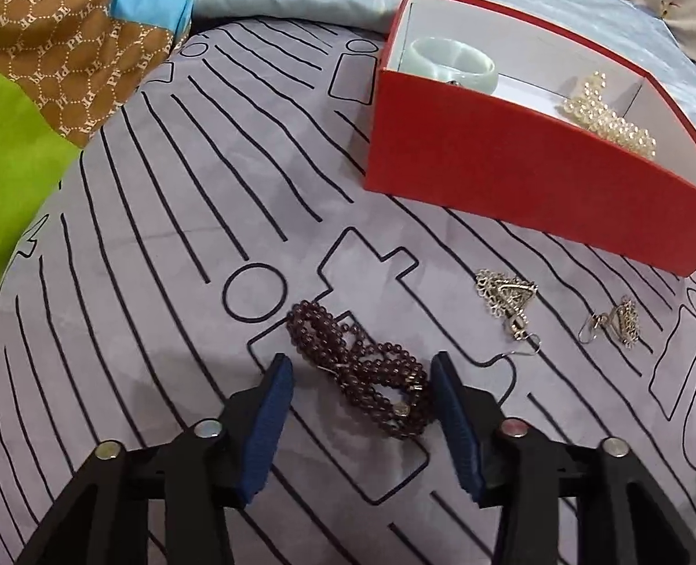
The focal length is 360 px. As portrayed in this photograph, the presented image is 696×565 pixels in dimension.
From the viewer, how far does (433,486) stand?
10.9 centimetres

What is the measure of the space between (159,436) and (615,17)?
0.962 meters

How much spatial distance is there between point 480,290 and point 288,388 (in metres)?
0.088

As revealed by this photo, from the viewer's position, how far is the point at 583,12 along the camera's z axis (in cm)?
37.5

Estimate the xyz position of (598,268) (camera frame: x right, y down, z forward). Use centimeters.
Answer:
(13.2, -0.6, 15.5)

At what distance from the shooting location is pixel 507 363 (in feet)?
0.432

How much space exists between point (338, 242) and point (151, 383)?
9.6cm

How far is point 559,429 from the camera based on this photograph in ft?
0.390

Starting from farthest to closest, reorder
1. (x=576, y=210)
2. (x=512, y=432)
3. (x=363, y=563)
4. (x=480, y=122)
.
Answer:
(x=576, y=210), (x=480, y=122), (x=363, y=563), (x=512, y=432)

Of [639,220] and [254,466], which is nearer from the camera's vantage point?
[254,466]

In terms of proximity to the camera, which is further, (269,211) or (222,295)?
(269,211)

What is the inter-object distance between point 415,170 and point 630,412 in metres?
0.156

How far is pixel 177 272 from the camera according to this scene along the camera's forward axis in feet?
0.451

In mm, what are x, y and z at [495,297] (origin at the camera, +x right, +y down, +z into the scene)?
(63, 7, 145)

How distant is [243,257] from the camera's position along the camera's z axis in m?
0.144

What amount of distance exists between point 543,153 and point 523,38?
181 mm

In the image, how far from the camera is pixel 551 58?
0.720ft

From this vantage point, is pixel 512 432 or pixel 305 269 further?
pixel 305 269

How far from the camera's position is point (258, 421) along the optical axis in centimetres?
8.4

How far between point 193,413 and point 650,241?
235 mm

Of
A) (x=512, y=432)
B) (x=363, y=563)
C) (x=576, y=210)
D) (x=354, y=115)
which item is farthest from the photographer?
(x=354, y=115)

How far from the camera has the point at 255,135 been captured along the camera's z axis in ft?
0.592

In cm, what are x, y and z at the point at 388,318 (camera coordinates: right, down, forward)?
(1.6, 1.4, 13.8)
